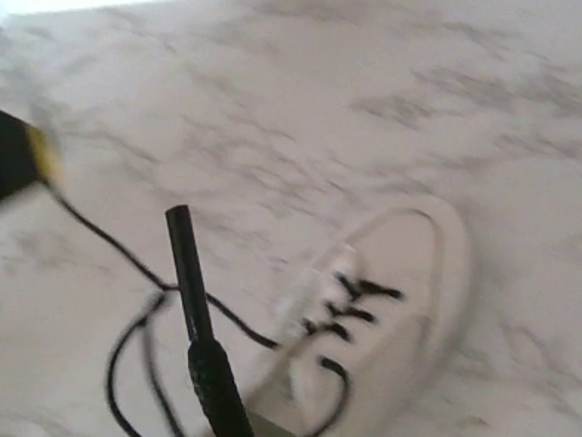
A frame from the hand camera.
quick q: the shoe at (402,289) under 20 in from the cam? Yes
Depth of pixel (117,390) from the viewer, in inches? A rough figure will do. 14
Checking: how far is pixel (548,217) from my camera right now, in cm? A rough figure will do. 35
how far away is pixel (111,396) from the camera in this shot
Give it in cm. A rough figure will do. 36
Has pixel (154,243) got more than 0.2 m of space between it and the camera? Yes
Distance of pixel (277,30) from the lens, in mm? 563
